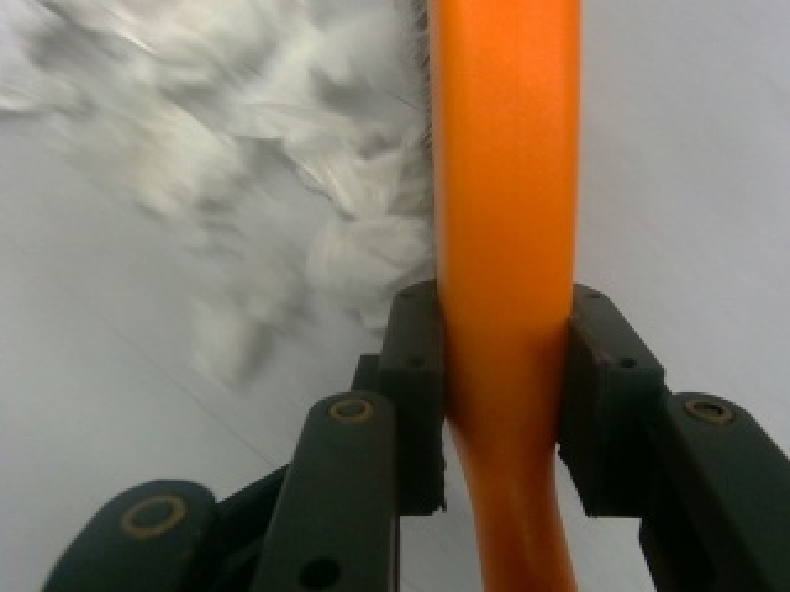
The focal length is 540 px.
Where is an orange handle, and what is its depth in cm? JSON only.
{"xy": [504, 43], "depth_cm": 8.0}
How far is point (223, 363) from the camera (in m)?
0.165
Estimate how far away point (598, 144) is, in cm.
15.2
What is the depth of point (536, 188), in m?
0.085
